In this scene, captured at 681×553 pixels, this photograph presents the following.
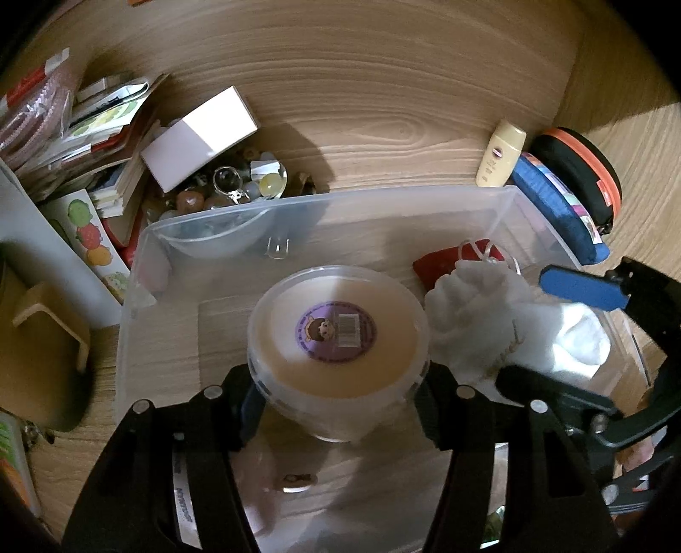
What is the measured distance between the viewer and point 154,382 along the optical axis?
0.426 feet

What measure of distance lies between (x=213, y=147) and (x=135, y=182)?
5.3 centimetres

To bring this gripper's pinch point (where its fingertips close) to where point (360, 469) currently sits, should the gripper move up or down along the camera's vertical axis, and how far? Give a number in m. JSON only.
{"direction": "down", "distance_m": 0.074}

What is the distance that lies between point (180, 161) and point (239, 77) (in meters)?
0.092

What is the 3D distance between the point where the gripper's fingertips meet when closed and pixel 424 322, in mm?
51

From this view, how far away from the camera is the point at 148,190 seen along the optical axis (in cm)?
13.5

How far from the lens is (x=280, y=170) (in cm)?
17.7

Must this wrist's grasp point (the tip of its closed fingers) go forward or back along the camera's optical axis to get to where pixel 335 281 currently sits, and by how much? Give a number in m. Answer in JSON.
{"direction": "back", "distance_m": 0.026}

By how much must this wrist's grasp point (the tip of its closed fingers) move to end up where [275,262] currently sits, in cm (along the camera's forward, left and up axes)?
(5.5, 4.7, 4.4)

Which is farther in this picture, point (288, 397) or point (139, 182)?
point (139, 182)

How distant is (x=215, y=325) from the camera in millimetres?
161

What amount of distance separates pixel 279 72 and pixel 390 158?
15.1cm

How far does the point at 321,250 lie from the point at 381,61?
0.180 m

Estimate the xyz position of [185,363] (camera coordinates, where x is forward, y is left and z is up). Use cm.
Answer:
(14.2, 10.1, -5.8)

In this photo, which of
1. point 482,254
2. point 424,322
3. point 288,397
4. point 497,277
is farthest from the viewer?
point 482,254

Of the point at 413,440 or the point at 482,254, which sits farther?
the point at 482,254

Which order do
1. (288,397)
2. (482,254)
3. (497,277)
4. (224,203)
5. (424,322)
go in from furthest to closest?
(482,254)
(224,203)
(497,277)
(424,322)
(288,397)

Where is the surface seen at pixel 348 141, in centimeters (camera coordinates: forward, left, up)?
(23.3, -0.8, 13.1)

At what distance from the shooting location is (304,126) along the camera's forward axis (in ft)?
0.680

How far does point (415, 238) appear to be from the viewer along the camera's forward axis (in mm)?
192

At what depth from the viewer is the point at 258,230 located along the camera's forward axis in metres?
0.142

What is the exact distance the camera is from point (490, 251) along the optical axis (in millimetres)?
192

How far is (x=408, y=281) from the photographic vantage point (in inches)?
7.65

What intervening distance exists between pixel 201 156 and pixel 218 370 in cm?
13.1

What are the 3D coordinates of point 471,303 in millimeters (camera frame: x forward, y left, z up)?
(121, -66, -14)

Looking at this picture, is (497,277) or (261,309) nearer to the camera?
(261,309)

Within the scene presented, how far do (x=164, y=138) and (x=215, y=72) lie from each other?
0.080 metres
